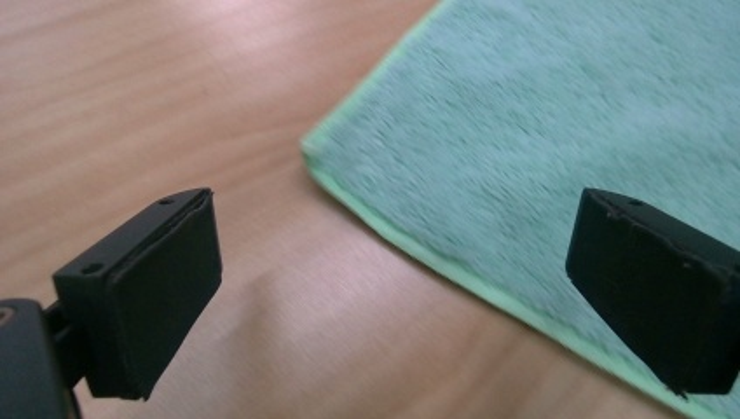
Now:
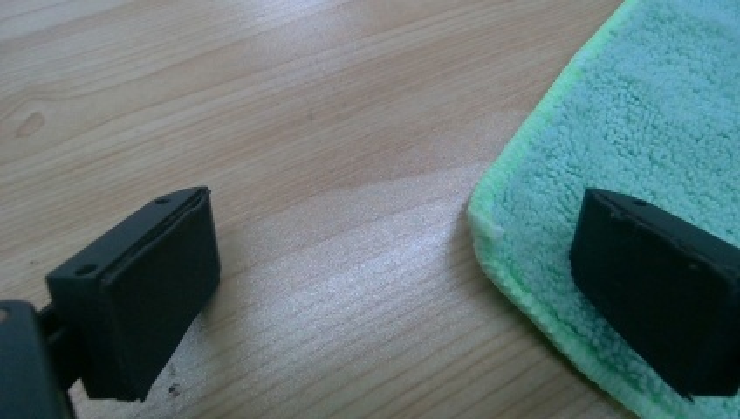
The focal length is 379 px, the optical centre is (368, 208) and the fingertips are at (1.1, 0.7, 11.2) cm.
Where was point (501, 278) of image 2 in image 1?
[327, 184]
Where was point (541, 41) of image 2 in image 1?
[381, 29]
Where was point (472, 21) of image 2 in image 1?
[332, 18]
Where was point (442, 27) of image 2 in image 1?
[309, 23]
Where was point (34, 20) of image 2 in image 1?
out of view
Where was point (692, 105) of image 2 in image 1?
[480, 66]
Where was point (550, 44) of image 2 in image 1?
[388, 31]
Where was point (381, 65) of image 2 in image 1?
[277, 48]
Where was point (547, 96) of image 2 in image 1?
[378, 66]
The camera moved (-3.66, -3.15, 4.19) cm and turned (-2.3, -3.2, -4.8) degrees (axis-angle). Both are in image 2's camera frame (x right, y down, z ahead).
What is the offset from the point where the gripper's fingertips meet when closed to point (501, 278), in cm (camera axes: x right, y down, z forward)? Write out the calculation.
Same point in image 1: (327, 184)
Lens distortion: small
Corrected for the turn = (327, 184) rotated by (2.3, 3.2, 4.8) degrees = (351, 166)
Parallax in x = 351 - 501 = -150 px
Pixels from centre = 351 - 368 = -17 px
Depth = (focal length · move right - pixels from centre · move ahead) / parallax = (379 · (-3.66) - (-17) · 4.19) / (-150) = (-1387.14 - (-71.23)) / (-150) = -1315.91 / (-150) = 8.8 cm
Right of the camera = (x - centre x) · depth / focal length = (501 - 368) · 8.8 / 379 = 3.1 cm
Down from the camera = (y - centre y) · depth / focal length = (278 - 208) · 8.8 / 379 = 1.6 cm
From the fingertips = (right, down, depth) - fingertips = (3.1, 1.6, 8.8) - (1.1, 0.7, 11.2) = (2.0, 0.9, -2.4) cm
Between the fingers? maybe
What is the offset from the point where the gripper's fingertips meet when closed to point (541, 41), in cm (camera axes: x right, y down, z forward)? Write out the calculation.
Same point in image 1: (381, 29)
Lens distortion: small
Corrected for the turn = (381, 29) rotated by (2.3, 3.2, 4.8) degrees = (419, 12)
Parallax in x = 419 - 541 = -122 px
Pixels from centre = 419 - 368 = 51 px
Depth = (focal length · move right - pixels from centre · move ahead) / parallax = (379 · (-3.66) - 51 · 4.19) / (-122) = (-1387.14 - 213.69) / (-122) = -1600.83 / (-122) = 13.1 cm
Right of the camera ≈ 6.1 cm
Down from the camera ≈ -5.9 cm
From the fingertips = (right, down, depth) - fingertips = (6.1, -5.9, 13.1) - (1.1, 0.7, 11.2) = (5.0, -6.6, 1.9) cm
Between the fingers? no
